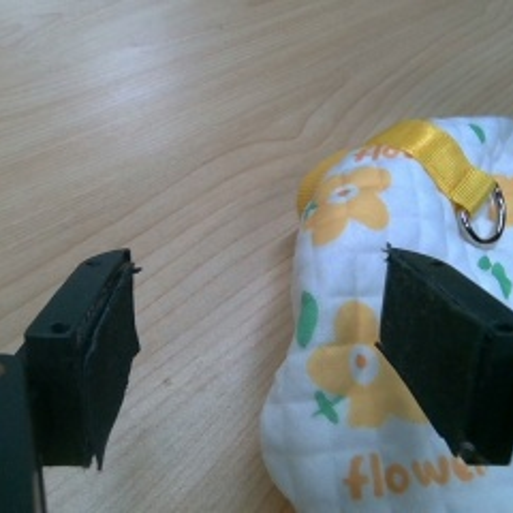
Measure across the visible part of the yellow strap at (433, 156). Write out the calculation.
Actual size ≈ 3.7 cm
Edges: (392, 127), (488, 195)
Size in pixels = √((488 − 392)² + (195 − 127)²) = 118 px
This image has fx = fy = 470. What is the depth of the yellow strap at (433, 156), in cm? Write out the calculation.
Distance = focal length × actual size / size in pixels = 470 × 3.7 / 118 = 14.7 cm
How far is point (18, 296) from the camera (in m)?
0.169
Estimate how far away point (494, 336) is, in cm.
6.5
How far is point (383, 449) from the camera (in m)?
0.103
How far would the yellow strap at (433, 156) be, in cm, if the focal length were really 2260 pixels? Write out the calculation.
Distance = focal length × actual size / size in pixels = 2260 × 3.7 / 118 = 70.9 cm
